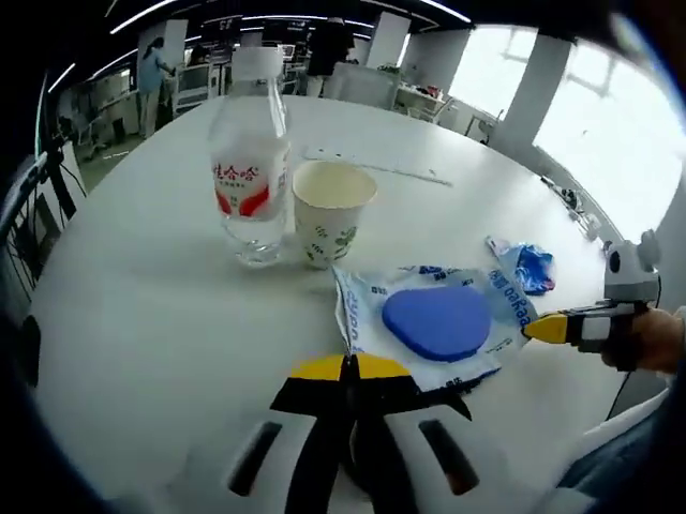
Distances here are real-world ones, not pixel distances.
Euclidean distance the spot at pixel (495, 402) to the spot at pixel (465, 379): 0.073 meters
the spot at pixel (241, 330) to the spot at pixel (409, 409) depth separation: 0.097 meters
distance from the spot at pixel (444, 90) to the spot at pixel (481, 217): 4.559 meters
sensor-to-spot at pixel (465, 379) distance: 0.135 meters
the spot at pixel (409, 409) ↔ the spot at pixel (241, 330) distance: 0.145 meters
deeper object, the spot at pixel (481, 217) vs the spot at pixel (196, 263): the spot at pixel (481, 217)
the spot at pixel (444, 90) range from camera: 3.268 meters
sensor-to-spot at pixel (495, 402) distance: 0.149 meters
